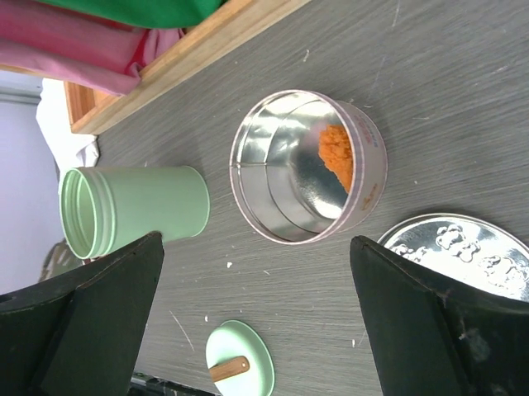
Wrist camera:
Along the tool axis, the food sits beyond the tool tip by 13 centimetres.
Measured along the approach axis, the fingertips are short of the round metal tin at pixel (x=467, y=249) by 5 centimetres.
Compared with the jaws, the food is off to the right.
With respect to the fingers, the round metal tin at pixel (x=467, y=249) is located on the right.
